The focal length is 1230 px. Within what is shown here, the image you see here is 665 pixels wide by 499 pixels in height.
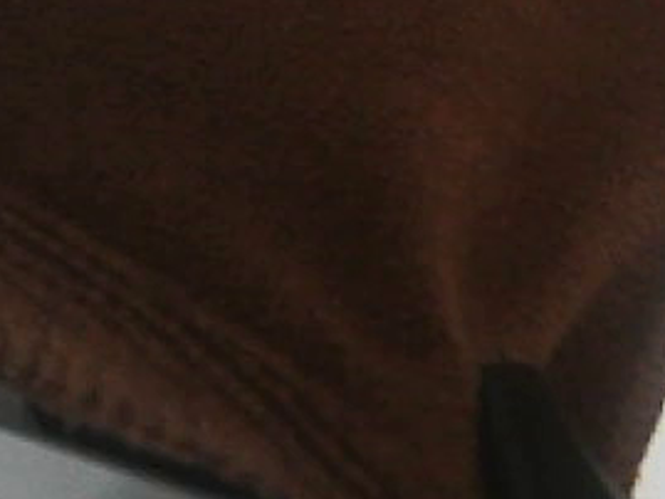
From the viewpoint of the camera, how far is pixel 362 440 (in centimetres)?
9.9

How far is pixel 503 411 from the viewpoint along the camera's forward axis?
0.106 metres

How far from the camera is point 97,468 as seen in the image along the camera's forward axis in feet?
2.092

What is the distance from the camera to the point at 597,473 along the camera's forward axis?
0.096 meters

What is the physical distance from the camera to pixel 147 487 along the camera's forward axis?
24.85 inches
